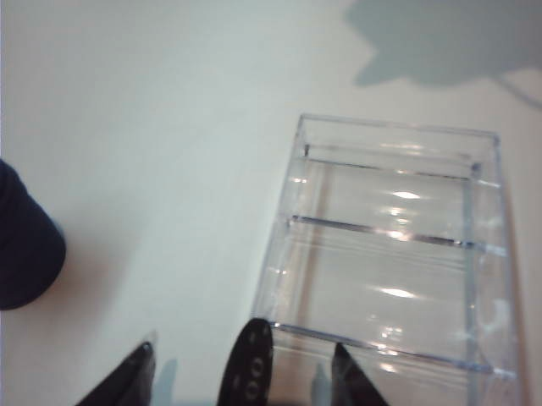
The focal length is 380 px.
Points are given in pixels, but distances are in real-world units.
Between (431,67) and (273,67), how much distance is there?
8.2 centimetres

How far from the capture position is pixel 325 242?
0.505 ft

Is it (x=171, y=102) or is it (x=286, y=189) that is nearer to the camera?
(x=286, y=189)

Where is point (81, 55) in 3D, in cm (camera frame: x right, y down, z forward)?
(-11.8, -8.9, 23.2)

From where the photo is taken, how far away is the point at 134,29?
24.1 centimetres

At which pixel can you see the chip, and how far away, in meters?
(250, 367), 0.104 meters

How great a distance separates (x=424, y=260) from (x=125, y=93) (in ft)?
0.569

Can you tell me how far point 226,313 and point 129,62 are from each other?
16.2cm

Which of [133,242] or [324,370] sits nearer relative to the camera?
[324,370]

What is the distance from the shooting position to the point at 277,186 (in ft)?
0.558

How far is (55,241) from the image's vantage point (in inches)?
6.06

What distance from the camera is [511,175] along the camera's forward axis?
16.2cm

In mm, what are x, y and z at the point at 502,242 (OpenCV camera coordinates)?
(85, 15, 147)

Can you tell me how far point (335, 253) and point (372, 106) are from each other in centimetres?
8.1

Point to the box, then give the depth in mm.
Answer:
(398, 254), 149 mm

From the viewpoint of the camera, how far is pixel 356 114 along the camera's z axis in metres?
0.187

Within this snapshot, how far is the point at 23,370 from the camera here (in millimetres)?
138

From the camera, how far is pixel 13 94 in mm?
219

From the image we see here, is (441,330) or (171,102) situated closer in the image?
(441,330)
